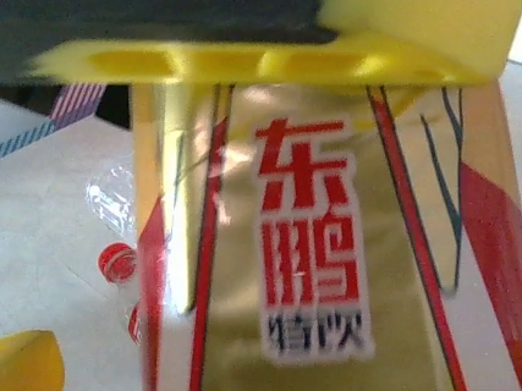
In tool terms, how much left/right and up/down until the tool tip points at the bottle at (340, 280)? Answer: Translate 8 mm right and 29 mm up.
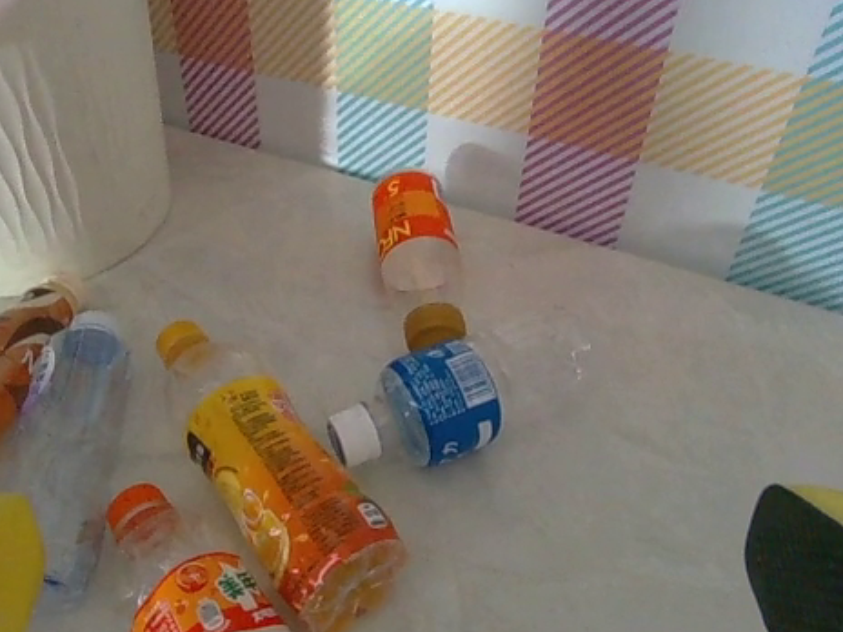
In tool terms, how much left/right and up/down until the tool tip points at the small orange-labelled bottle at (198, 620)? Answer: Translate 79 mm left and 191 mm down.
